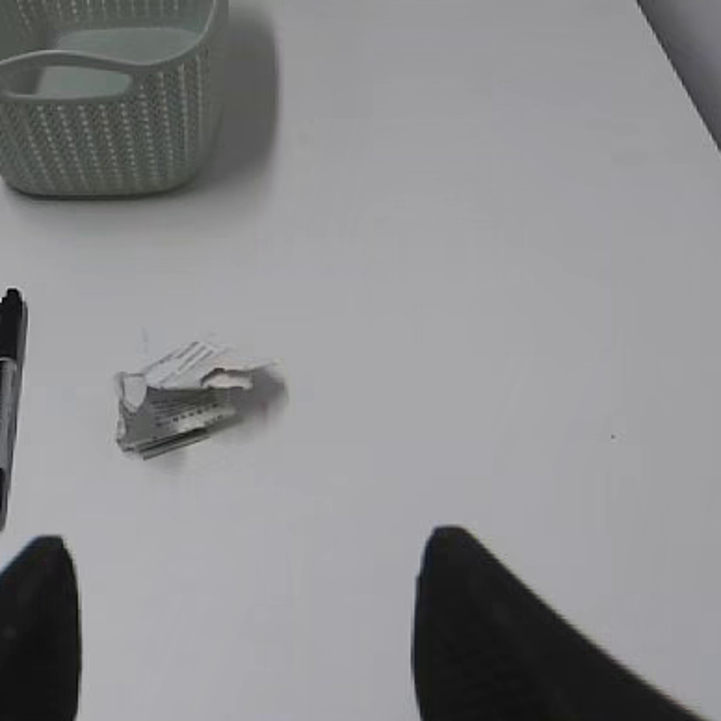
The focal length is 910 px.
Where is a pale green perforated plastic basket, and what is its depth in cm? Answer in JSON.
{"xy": [82, 97], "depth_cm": 45.2}
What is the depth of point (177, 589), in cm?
36.7
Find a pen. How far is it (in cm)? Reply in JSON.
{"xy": [8, 335], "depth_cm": 44.7}
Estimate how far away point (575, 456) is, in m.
0.395
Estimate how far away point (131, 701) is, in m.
0.340
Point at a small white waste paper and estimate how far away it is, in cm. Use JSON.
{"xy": [177, 400], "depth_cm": 41.0}
